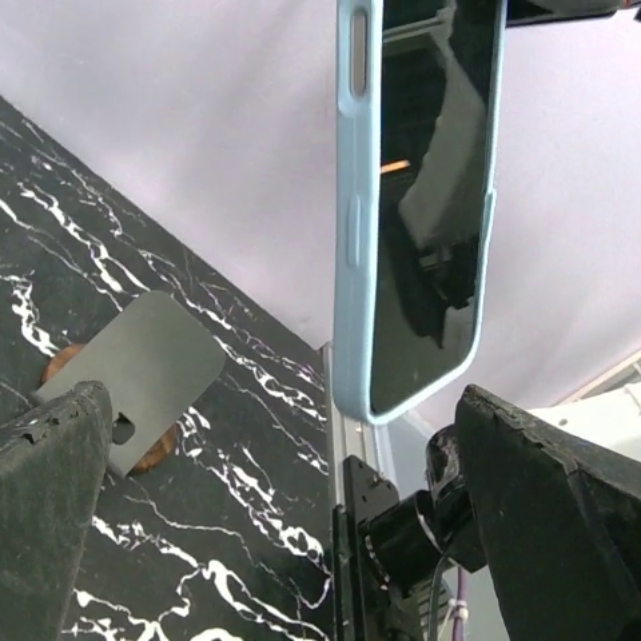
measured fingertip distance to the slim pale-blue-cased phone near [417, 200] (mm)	63
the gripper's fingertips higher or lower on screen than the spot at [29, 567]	higher
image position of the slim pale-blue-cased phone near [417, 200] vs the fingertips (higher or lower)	higher
